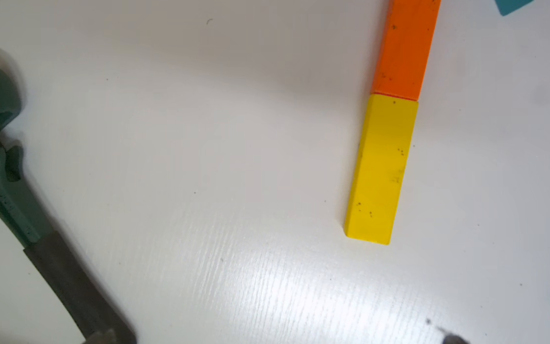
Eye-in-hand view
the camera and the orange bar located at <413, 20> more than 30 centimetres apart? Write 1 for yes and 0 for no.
0

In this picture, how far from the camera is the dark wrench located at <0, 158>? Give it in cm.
Maybe 22.0 centimetres.

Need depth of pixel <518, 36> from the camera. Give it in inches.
Approximately 8.5 inches.

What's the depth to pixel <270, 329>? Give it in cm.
I'd say 24.6 centimetres.

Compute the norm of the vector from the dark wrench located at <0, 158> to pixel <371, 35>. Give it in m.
Around 0.259 metres.

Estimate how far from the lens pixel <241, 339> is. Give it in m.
0.248 metres or so.

